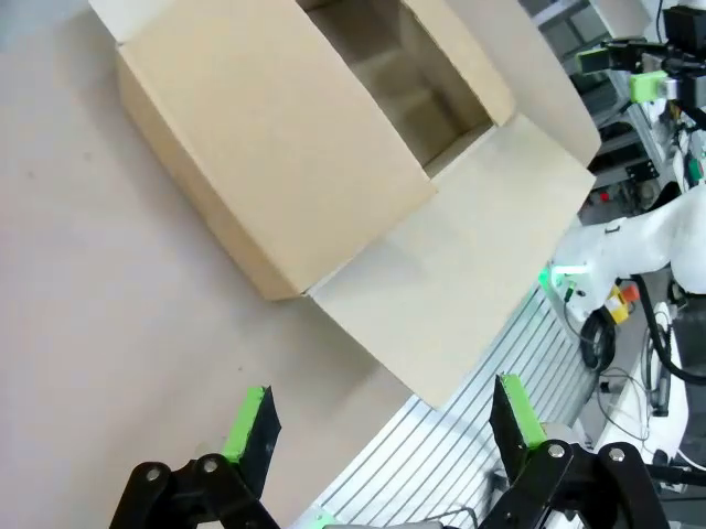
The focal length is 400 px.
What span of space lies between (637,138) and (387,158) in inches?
81.78

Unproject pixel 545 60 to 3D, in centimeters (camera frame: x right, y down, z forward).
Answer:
(38.9, -42.6, 66.5)

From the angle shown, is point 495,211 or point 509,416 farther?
point 495,211

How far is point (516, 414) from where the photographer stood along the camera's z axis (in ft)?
0.353

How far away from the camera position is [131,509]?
0.076 m

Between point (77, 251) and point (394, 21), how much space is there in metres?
0.467

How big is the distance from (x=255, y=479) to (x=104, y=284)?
0.287 metres

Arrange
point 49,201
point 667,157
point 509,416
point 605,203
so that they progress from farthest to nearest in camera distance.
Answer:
point 605,203, point 667,157, point 49,201, point 509,416

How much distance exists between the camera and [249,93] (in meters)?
0.252

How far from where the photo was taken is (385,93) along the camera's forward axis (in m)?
0.464

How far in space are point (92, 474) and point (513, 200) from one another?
48.7cm

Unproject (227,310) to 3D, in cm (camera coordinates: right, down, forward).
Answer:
(-11.7, 3.7, 36.1)

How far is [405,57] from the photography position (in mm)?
487

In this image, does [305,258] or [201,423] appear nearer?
[305,258]

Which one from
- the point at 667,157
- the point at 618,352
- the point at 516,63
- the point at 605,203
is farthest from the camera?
the point at 605,203

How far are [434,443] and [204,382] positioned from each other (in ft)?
1.389

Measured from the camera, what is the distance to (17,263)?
272mm

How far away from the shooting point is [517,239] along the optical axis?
13.91 inches

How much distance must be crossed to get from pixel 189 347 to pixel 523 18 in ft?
2.751

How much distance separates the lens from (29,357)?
270mm

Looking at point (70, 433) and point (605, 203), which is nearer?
point (70, 433)

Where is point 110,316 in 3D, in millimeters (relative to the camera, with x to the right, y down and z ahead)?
(-217, 41, 311)

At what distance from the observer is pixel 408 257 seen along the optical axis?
32.1 centimetres
